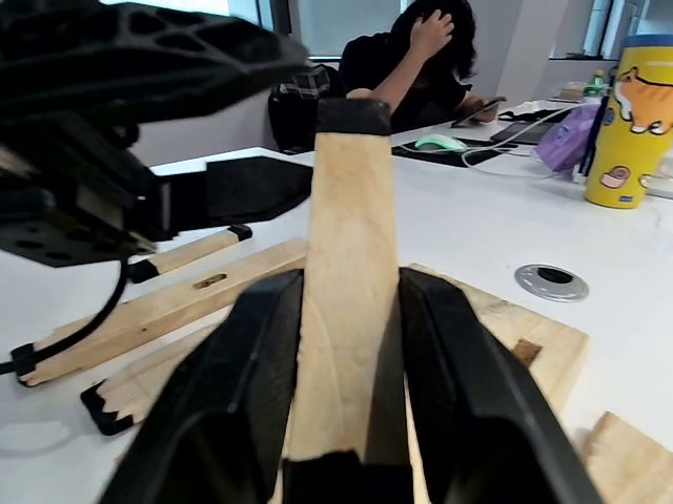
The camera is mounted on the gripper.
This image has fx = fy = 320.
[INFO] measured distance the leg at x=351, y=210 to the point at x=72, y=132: 0.088m
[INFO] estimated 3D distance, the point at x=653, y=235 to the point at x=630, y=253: 0.073m
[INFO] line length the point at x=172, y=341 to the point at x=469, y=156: 0.701m
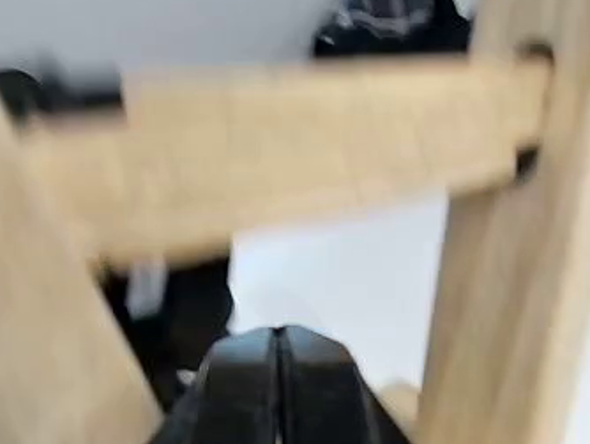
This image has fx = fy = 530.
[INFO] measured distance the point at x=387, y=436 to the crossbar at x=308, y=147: 0.063m
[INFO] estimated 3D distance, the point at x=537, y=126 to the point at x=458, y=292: 0.050m
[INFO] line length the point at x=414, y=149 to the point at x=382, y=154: 0.009m
